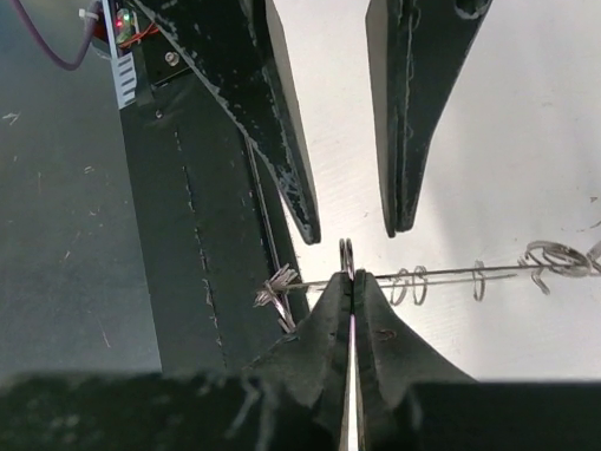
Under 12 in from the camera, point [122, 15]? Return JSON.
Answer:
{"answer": false}
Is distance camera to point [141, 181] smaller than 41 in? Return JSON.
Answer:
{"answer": true}
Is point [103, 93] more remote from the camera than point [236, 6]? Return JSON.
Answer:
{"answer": true}
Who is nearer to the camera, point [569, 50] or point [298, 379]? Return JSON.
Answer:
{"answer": "point [298, 379]"}
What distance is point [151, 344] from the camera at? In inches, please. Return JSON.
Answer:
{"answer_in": 19.4}
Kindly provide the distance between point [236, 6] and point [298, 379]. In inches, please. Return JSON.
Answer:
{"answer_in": 2.5}
